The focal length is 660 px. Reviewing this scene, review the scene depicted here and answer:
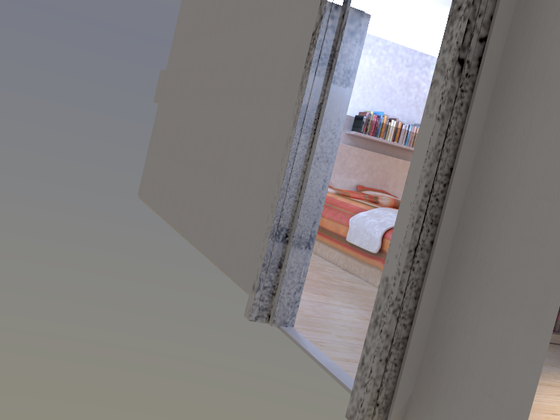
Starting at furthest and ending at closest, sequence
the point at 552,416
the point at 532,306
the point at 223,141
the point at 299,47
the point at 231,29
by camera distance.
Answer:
the point at 231,29, the point at 223,141, the point at 299,47, the point at 552,416, the point at 532,306

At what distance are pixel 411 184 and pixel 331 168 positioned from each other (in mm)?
916

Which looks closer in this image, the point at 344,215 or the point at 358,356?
the point at 358,356

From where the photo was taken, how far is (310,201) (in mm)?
2677

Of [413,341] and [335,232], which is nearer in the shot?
[413,341]

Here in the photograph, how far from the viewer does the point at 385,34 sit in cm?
720

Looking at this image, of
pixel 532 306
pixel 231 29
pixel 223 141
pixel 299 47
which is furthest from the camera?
pixel 231 29

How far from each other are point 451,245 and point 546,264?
37cm

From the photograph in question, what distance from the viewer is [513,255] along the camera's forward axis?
1635 mm

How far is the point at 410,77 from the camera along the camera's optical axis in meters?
7.39

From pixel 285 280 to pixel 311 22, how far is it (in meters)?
1.30

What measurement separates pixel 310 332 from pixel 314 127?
84cm

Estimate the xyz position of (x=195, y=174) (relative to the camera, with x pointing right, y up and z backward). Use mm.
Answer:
(-586, 250, -4640)

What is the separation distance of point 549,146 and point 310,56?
127cm

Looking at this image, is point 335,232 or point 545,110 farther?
point 335,232

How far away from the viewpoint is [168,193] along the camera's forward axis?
210 inches

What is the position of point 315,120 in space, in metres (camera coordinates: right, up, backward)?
(0.14, 0.36, -2.67)

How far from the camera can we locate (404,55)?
732 cm

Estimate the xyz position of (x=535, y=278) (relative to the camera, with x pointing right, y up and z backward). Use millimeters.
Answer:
(604, -161, -1555)

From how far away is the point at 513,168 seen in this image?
1.70m

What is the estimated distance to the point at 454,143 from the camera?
73.1 inches

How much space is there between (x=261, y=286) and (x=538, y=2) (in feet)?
4.90

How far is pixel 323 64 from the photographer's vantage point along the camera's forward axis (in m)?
2.64
